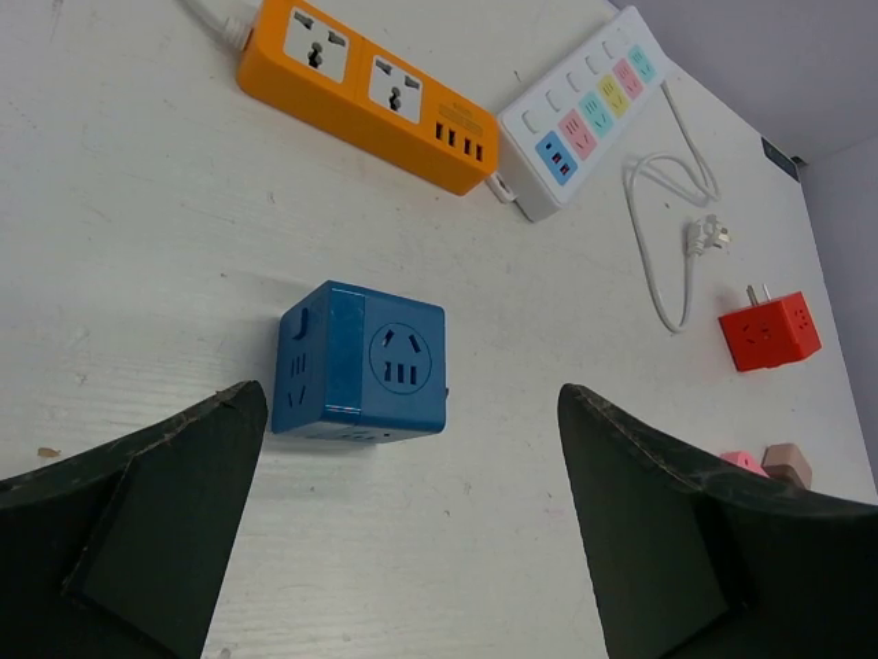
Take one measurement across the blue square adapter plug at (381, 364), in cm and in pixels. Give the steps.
Real span ≈ 8.1 cm
Endpoints: (277, 356), (445, 370)
Apparent span = √((445 - 277)² + (370 - 356)²) = 169 px
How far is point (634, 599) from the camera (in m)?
0.094
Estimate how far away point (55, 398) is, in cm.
20.6
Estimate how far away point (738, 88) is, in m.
0.699
